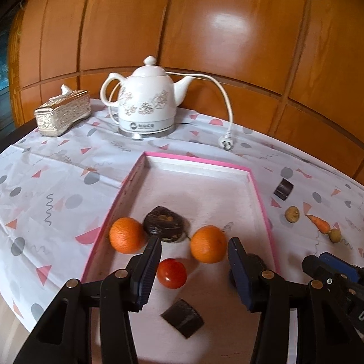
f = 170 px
measured distance the dark wedge at x=183, y=317 to the white electric kettle at x=146, y=98 - 37.5 cm.
distance from camera to the dark round fruit at x=164, y=223 - 17.7 cm.
the dark wedge at x=183, y=317 range from camera - 10.2 cm.
pixel x=254, y=79 observed depth - 38.3 cm.
pixel x=257, y=177 → the red tomato at x=172, y=273 length - 25.2 cm.
camera-to-silver tissue box at x=62, y=111 distance - 37.3 cm.
